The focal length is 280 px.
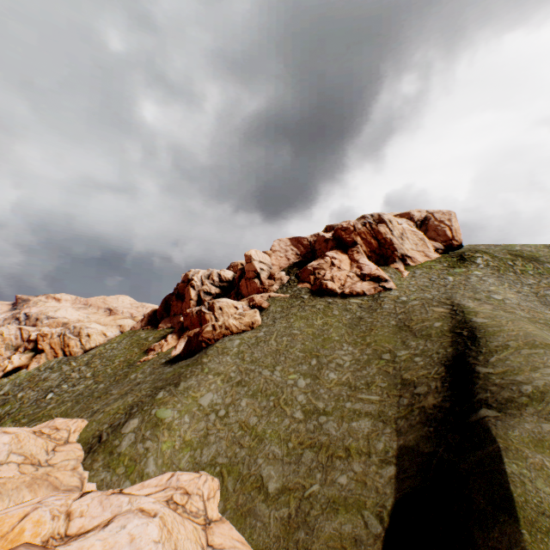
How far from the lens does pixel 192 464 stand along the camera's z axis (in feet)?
64.5

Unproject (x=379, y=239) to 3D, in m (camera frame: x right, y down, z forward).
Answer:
(18.74, -6.40, 49.34)

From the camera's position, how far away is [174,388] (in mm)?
26625

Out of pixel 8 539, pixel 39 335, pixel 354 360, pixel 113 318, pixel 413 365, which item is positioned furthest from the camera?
pixel 113 318

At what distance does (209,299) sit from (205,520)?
43.2m

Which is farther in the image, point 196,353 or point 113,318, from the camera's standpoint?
point 113,318

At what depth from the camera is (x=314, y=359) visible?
28.9 m

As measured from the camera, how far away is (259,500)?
1639 cm

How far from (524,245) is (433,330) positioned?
3779 centimetres

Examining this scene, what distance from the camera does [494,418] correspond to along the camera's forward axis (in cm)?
1341

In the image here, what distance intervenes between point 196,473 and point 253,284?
1376 inches

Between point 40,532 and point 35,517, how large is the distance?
739 mm

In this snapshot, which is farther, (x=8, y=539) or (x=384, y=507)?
(x=384, y=507)

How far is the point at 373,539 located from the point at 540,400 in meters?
10.5

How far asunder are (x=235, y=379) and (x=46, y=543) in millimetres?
17177

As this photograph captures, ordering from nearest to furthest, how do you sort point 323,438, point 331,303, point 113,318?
1. point 323,438
2. point 331,303
3. point 113,318

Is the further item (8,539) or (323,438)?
(323,438)

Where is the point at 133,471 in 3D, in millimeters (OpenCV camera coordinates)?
(-9928, 13790, 19312)

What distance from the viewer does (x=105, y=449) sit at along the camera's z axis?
21172 mm

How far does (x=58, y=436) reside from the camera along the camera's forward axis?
77.5 feet

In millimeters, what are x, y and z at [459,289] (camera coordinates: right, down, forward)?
(24634, 1895, 36750)

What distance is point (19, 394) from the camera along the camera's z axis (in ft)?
138

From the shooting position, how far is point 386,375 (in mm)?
23984
